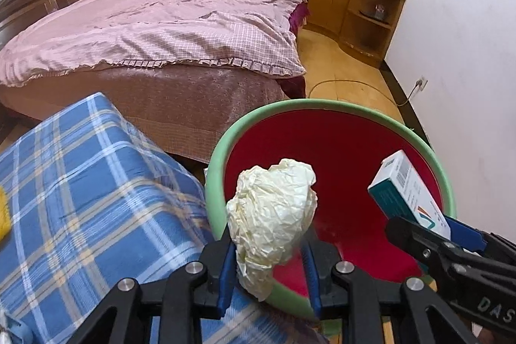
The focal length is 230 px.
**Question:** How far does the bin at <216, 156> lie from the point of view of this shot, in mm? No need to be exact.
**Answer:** 193

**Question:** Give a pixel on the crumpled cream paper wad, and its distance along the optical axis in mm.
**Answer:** <272, 213>, 94 mm

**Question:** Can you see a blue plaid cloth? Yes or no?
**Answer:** Yes

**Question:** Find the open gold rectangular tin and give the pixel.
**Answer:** No open gold rectangular tin in view

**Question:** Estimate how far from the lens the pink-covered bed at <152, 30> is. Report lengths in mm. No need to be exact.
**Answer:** 591

